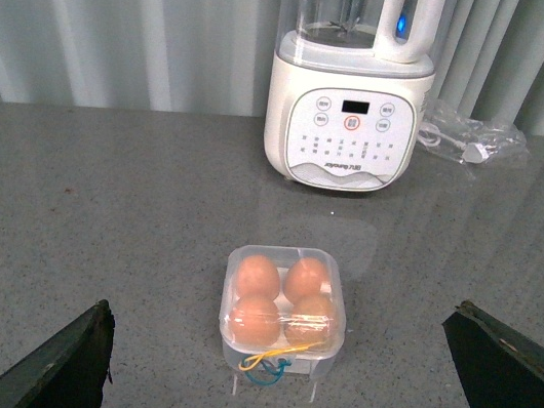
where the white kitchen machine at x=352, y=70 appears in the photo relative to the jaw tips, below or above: above
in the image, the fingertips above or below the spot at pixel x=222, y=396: above
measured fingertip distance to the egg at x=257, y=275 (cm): 25
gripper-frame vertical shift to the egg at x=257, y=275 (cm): down 14
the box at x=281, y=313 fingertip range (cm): 23
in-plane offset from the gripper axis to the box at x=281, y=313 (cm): right 2 / down 15
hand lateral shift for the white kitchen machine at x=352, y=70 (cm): right 12
